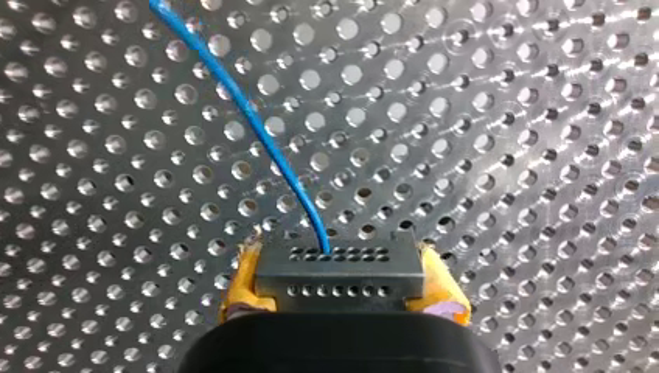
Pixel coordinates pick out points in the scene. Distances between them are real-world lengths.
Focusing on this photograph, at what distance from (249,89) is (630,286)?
22.1 centimetres

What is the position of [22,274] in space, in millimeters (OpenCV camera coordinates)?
(-169, 41, 257)

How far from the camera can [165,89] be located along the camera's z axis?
0.23m

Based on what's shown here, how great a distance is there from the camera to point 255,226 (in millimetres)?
244

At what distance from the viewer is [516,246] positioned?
0.24 metres

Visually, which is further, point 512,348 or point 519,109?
point 512,348

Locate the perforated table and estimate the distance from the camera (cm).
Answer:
(530, 156), 22.9 cm

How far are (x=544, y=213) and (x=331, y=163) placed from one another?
110mm

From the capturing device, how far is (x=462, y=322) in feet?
0.38

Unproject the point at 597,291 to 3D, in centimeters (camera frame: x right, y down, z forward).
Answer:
(14.1, 4.9, 24.9)

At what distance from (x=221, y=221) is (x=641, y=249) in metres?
0.22

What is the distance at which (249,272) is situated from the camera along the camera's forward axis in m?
0.12

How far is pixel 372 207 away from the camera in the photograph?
0.784ft

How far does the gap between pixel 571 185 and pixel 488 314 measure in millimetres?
80

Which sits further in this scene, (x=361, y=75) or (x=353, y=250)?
(x=361, y=75)

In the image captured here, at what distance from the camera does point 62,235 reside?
24.9cm

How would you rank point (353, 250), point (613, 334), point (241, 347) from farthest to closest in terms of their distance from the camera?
point (613, 334) → point (353, 250) → point (241, 347)

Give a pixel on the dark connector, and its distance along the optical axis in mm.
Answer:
(339, 264), 117 mm

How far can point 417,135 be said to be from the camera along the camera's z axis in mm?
228
